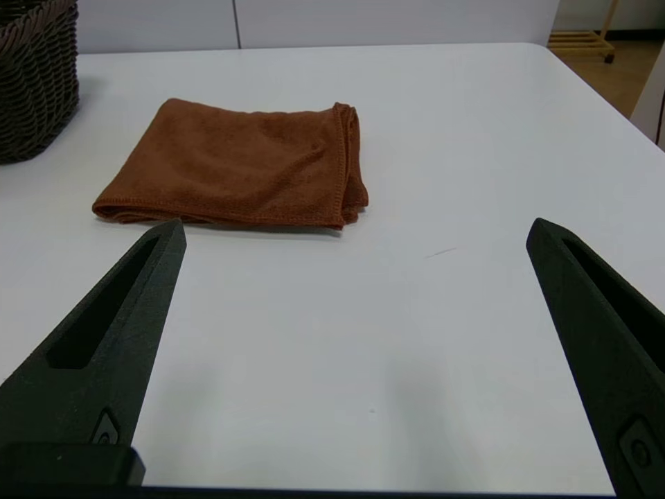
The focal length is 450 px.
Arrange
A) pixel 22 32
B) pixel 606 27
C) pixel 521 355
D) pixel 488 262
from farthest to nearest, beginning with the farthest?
pixel 606 27 > pixel 22 32 > pixel 488 262 > pixel 521 355

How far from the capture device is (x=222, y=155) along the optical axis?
0.356m

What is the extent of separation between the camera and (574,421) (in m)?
0.201

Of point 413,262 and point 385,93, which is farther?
point 385,93

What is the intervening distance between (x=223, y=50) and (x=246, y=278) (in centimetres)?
44.8

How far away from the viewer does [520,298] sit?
25.6cm

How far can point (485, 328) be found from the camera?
0.241 m

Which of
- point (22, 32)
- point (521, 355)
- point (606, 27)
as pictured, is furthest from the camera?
point (606, 27)

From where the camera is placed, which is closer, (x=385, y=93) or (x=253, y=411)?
(x=253, y=411)

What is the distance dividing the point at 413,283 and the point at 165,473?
163 mm

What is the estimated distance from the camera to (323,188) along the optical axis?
12.20 inches

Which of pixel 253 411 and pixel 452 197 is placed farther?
pixel 452 197

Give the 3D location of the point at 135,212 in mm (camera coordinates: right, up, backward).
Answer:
(-141, 27, -314)

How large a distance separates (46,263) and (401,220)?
24.3cm

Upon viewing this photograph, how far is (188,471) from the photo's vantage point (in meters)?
0.190

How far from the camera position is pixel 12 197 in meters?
0.352

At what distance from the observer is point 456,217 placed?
12.39 inches

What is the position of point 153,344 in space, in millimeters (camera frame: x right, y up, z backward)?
(-43, -23, -105)

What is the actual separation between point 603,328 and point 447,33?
0.582 m

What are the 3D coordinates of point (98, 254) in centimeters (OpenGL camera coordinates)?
(-15.9, -0.3, -29.5)

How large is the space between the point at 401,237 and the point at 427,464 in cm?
14.9

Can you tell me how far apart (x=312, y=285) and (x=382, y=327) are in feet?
0.167

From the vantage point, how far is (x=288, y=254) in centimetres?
29.3
